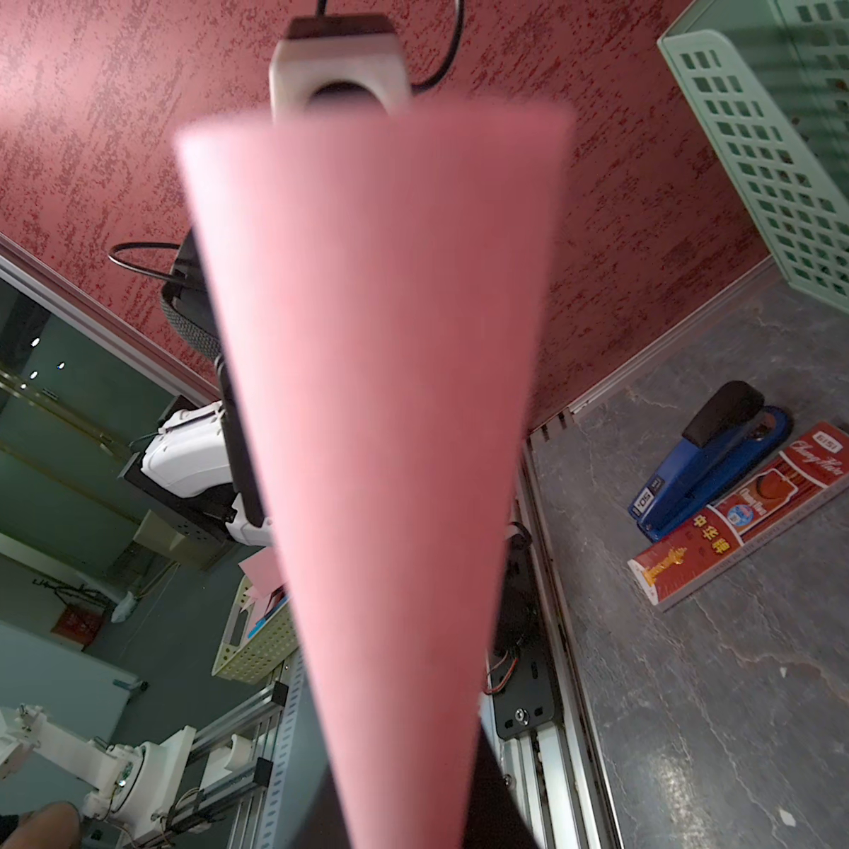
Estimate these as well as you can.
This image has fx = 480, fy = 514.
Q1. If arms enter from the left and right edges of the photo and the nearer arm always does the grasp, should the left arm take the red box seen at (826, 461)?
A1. No

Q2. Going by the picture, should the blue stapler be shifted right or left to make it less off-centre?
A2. Left

